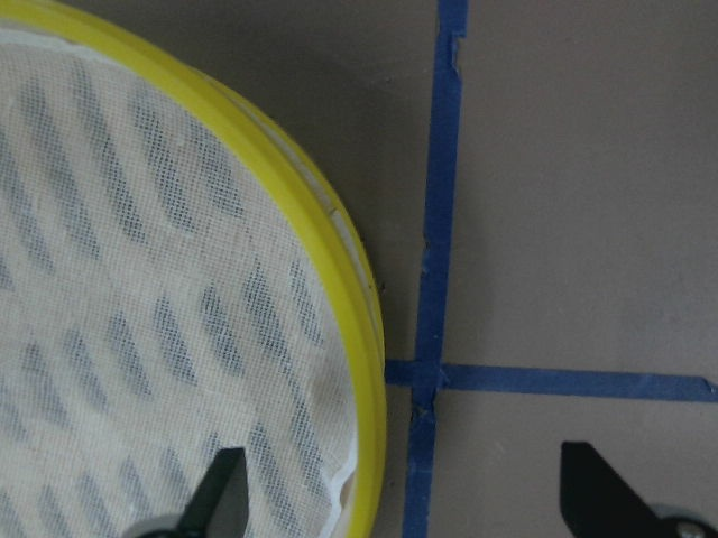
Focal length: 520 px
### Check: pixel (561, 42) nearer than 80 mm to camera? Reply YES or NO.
NO

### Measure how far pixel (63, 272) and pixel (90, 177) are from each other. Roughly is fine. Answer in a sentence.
The straight-line distance between pixel (63, 272) and pixel (90, 177) is 33 mm.

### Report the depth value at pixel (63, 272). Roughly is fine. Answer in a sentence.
From where the picture was taken, pixel (63, 272) is about 167 mm away.

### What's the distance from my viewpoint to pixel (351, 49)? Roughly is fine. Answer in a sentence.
The distance between the lens and pixel (351, 49) is 174 mm.

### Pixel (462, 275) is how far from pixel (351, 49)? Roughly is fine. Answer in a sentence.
Pixel (351, 49) and pixel (462, 275) sit about 87 mm from each other.

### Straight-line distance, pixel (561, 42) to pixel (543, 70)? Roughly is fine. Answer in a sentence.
Between pixel (561, 42) and pixel (543, 70), the distance is 10 mm.

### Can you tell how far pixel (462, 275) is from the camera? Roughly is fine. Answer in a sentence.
Seen from the camera, pixel (462, 275) lies at a depth of 187 mm.

